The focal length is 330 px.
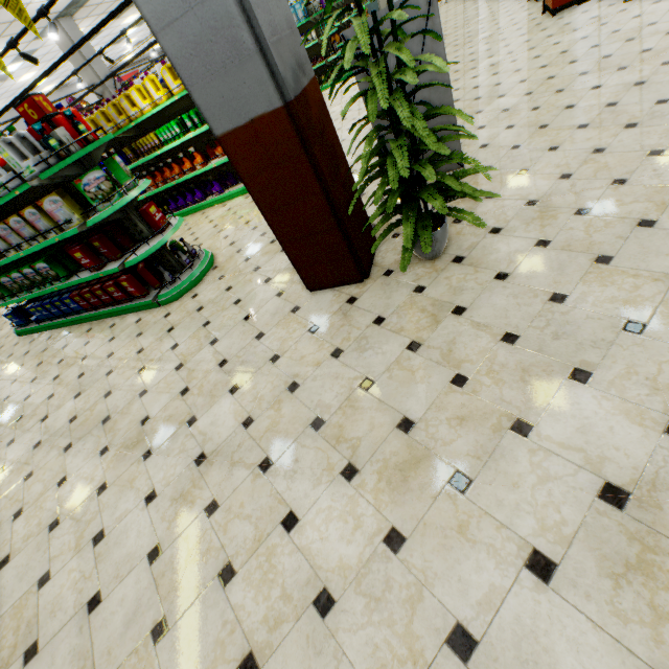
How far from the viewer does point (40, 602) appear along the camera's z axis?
2.27m

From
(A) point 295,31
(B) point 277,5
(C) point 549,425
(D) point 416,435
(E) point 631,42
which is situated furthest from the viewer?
(E) point 631,42

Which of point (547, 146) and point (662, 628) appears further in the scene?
point (547, 146)

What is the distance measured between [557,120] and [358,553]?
4775mm

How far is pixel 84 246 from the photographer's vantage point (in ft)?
14.5

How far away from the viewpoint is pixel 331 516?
187cm

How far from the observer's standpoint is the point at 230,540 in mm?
2014

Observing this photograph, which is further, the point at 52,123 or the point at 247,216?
the point at 247,216

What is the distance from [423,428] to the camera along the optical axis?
6.55 ft

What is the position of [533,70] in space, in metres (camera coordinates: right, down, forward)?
(3.05, -4.04, 5.12)

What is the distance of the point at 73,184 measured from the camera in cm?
389

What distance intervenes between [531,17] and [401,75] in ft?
27.7

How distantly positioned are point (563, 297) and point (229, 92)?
261 cm

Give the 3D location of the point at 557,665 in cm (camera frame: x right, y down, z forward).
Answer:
(80, 118, 120)

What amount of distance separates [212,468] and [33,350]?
5.54 metres

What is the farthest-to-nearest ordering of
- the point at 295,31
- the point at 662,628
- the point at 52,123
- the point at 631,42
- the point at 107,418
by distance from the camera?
1. the point at 631,42
2. the point at 52,123
3. the point at 107,418
4. the point at 295,31
5. the point at 662,628

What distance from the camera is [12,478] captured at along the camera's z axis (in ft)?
11.2

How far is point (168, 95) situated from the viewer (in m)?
6.05

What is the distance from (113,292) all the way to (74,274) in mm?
764

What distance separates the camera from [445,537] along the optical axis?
1.59 m

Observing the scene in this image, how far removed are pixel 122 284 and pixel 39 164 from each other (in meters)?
1.63

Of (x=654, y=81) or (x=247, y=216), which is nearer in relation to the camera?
(x=654, y=81)

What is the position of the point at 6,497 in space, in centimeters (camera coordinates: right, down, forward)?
(-318, 158, 324)
